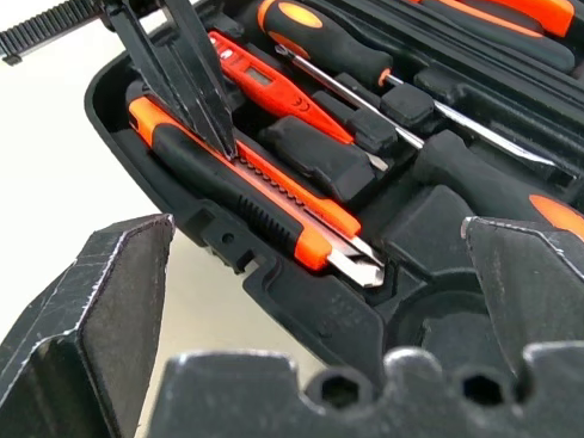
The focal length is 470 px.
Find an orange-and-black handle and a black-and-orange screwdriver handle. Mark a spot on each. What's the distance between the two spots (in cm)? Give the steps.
Orange-and-black handle: pixel (497, 195), depth ~ 17.5 cm
Black-and-orange screwdriver handle: pixel (300, 28), depth ~ 23.9 cm
Difference across the image ~ 11.3 cm
Depth difference = 23.9 - 17.5 = 6.4 cm
Distance = sqrt(difference across the image**2 + depth difference**2) = sqrt(11.3**2 + 6.4**2) = 13.0 cm
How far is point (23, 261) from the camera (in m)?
0.209
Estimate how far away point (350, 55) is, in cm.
22.7
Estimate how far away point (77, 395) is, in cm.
6.1
